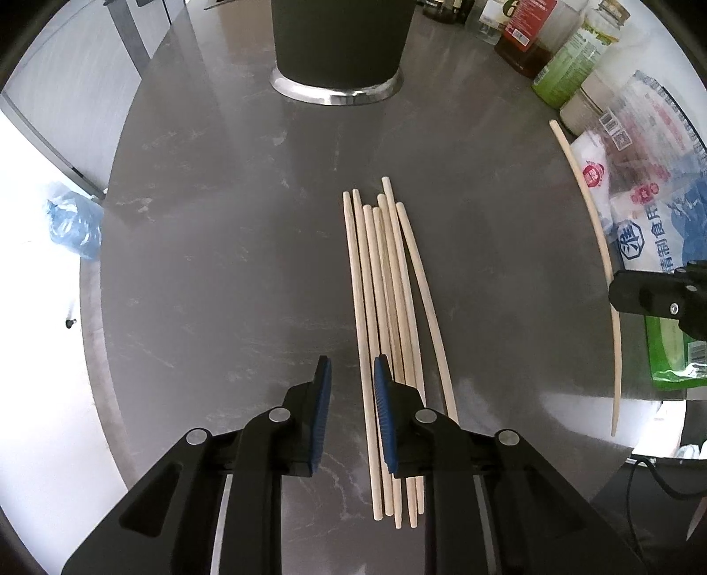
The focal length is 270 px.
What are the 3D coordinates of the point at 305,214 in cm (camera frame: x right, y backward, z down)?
(-2.9, -15.3, -4.8)

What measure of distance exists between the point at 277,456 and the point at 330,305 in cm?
8.9

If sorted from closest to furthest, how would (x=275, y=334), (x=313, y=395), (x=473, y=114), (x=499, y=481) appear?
1. (x=499, y=481)
2. (x=313, y=395)
3. (x=275, y=334)
4. (x=473, y=114)

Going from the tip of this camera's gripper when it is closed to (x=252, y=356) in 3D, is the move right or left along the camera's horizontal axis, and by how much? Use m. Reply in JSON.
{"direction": "left", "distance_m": 0.054}

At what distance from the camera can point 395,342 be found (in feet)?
0.460

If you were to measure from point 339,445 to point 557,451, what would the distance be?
0.549ft

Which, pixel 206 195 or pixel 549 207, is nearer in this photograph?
pixel 206 195

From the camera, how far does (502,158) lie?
0.179m

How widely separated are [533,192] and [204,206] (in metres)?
0.244

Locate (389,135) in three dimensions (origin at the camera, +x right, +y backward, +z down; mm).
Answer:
(25, -171, -115)

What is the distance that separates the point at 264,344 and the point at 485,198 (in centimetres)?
17.2

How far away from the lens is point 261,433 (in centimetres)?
6.8

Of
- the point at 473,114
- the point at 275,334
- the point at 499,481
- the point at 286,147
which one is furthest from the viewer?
the point at 473,114

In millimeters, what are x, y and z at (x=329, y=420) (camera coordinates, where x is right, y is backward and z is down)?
(-13, -133, 65)

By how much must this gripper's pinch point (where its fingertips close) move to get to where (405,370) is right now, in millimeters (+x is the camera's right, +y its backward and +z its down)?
(27, -7, 4)

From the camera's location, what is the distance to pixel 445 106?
18.5 centimetres

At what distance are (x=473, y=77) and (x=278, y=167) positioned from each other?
24.0 centimetres

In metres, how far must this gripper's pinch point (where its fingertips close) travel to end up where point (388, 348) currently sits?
0.021

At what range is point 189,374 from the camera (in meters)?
0.130

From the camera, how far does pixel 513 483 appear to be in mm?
48

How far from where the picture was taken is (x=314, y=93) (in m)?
0.165

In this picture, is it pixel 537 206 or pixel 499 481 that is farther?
pixel 537 206

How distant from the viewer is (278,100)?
170 mm

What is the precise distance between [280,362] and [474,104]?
0.876 feet

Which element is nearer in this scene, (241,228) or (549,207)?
(241,228)

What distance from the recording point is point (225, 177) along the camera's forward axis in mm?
153

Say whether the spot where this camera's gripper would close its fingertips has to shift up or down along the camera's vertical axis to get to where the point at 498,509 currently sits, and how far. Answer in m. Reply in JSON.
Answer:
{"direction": "down", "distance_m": 0.020}
